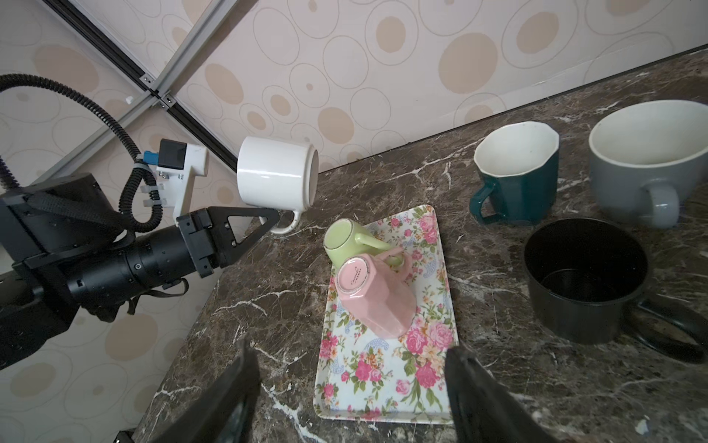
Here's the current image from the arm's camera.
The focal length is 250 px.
> Pushing the pale green cup in a straight line until it touches the black mug at (586, 263): which way does the pale green cup travel in the camera's view, left or right?
right
> Pulling a string tight with the black mug at (586, 263) as the anchor and the pale green cup as the far end, which way does it stretch in the image, left or right?
left
